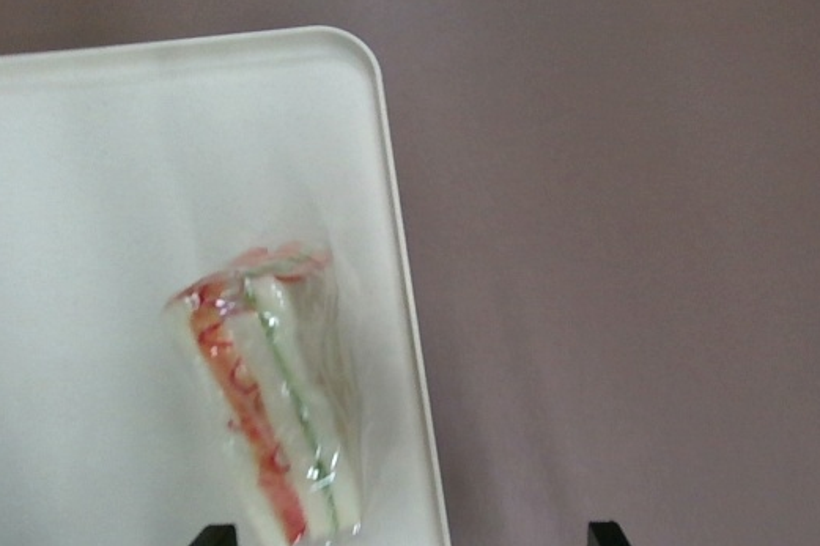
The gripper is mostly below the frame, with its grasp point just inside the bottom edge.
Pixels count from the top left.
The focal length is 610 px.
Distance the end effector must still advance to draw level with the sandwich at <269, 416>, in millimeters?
Something like 82 mm.

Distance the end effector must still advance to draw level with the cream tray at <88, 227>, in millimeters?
Something like 174 mm.

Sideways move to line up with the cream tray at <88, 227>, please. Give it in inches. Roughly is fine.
It comes to 7 in to the left.

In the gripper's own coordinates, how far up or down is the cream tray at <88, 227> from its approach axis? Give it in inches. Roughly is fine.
It's 3 in up.

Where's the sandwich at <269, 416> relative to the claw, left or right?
Left, no doubt.

